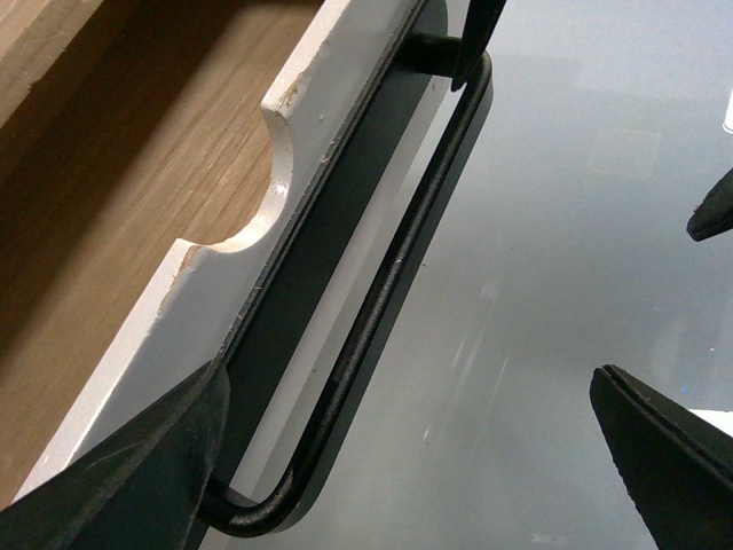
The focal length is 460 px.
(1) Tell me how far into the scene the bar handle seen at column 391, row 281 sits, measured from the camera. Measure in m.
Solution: From the viewpoint of this photo, the bar handle seen at column 391, row 281 is 0.125 m away.
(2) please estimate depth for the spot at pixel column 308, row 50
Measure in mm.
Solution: In this image, the depth of the spot at pixel column 308, row 50 is roughly 124 mm.
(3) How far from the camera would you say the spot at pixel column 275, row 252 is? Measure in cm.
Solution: The estimated depth of the spot at pixel column 275, row 252 from the camera is 13.0 cm.
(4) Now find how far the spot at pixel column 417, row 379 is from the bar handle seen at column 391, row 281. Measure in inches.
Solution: The direct distance between the bar handle seen at column 391, row 281 and the spot at pixel column 417, row 379 works out to 6.9 in.
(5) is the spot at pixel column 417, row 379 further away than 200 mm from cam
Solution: yes
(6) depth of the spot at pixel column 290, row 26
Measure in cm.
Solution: The estimated depth of the spot at pixel column 290, row 26 from the camera is 23.9 cm.
